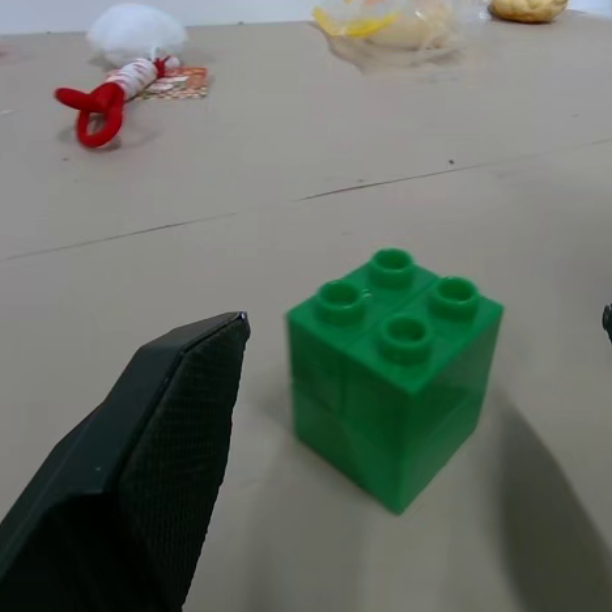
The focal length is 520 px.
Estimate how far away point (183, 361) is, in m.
0.074
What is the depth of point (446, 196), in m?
0.220
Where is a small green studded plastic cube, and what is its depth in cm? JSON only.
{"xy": [394, 370], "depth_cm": 8.9}
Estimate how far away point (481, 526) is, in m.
0.102
